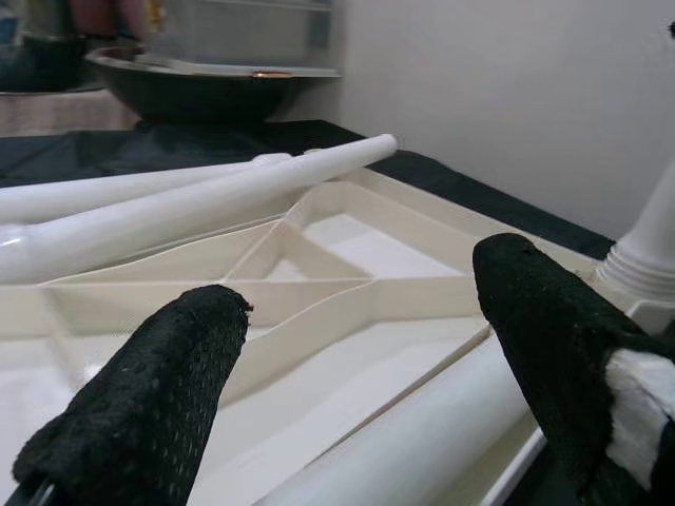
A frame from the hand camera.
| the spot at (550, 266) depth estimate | 8 cm |
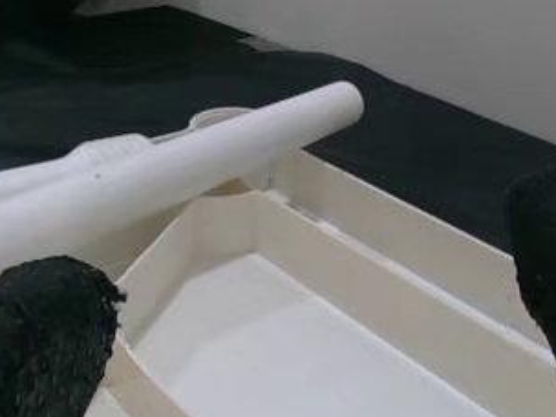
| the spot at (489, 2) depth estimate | 55 cm |
